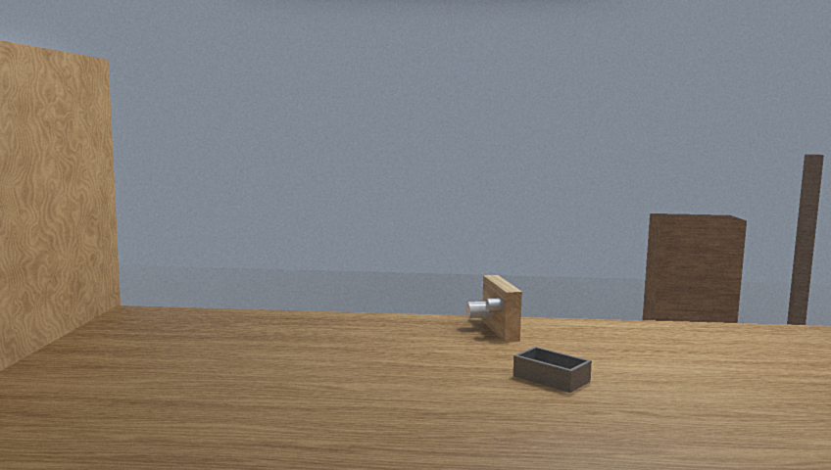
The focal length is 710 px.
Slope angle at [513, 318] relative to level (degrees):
90
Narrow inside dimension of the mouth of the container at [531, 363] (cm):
4.2
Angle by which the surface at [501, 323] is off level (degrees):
90
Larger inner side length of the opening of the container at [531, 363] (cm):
7.2
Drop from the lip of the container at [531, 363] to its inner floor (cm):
2.3
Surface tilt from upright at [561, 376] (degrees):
0
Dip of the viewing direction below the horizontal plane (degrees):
9
